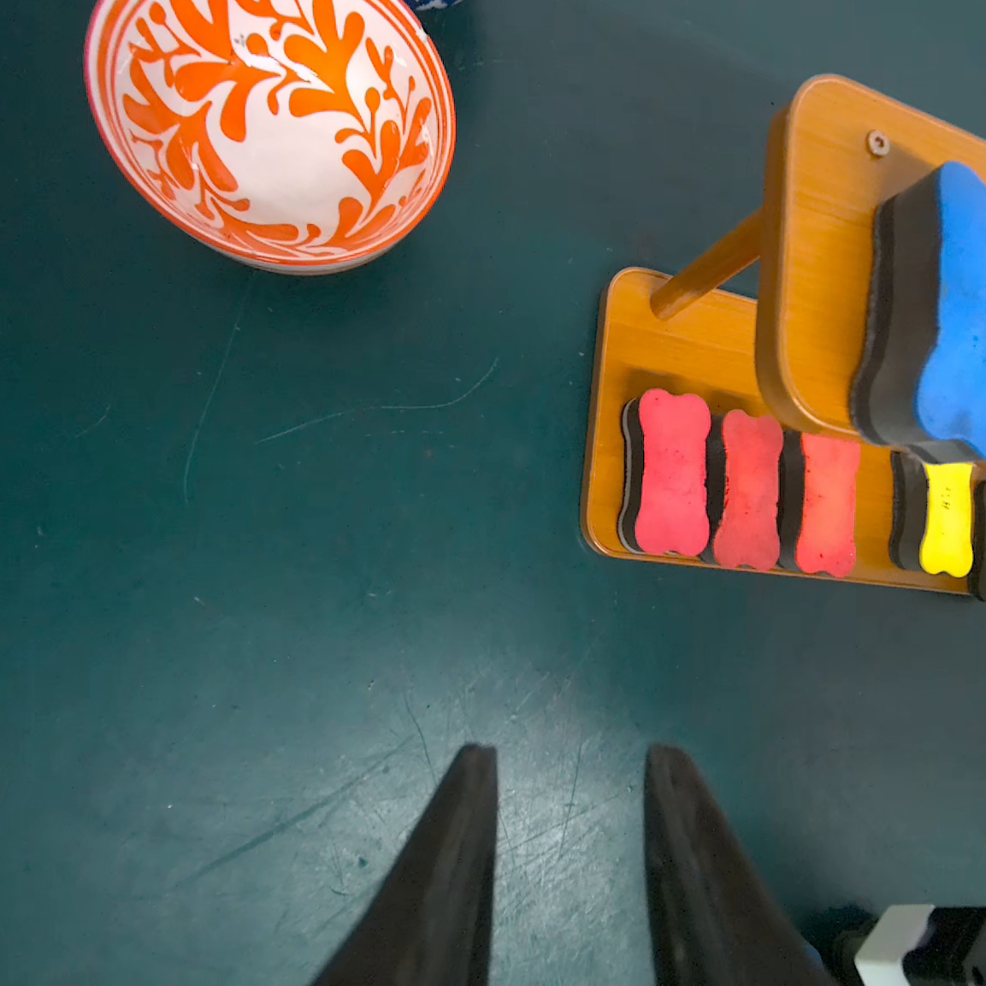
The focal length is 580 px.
Along the gripper's forward direction, how far do the fingertips have left to the patterned bowl at (266, 72) in centimetres?

20.4 cm.

Which direction and how far sideways to align the fingertips with the red eraser at (664, 421) in centimetres?

Right by 4.2 cm.

In the direction the gripper is pointing, how far off is the red eraser at (664, 421) in centimetres?

18.2 cm.

Should you shift left or right to be lined up with the patterned bowl at (266, 72)?

Left.

